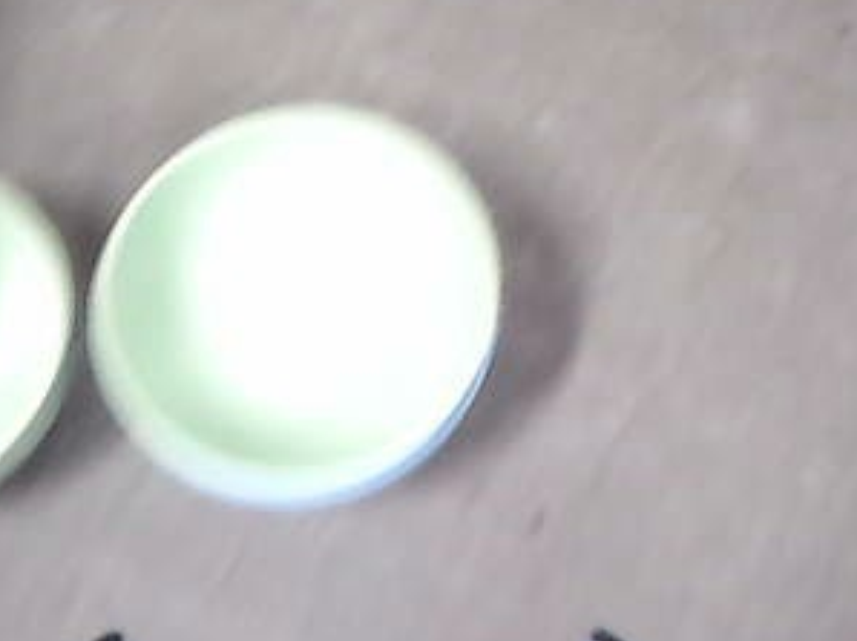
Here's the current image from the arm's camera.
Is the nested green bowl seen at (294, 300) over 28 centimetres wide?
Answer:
nope
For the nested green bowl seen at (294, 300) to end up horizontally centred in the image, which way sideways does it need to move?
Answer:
right
